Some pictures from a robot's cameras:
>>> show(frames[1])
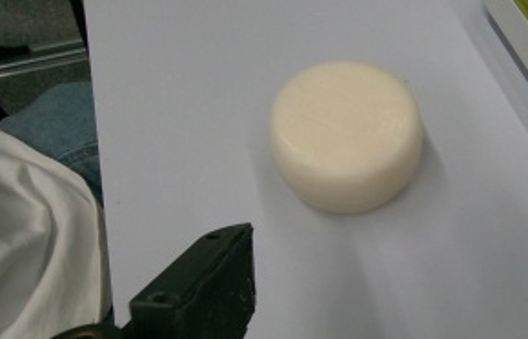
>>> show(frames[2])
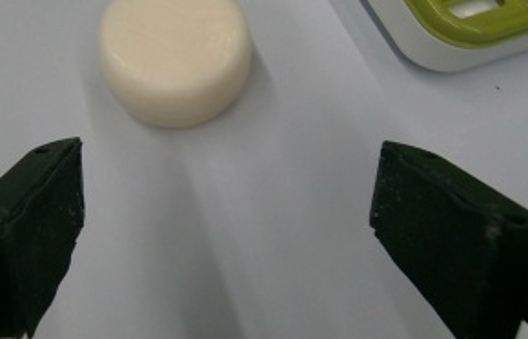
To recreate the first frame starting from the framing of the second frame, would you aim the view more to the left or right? left
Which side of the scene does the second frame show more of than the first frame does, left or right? right
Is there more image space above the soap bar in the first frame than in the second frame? yes
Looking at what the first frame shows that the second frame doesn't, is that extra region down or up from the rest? up
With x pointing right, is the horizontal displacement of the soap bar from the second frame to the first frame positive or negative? positive
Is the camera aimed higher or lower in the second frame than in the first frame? lower
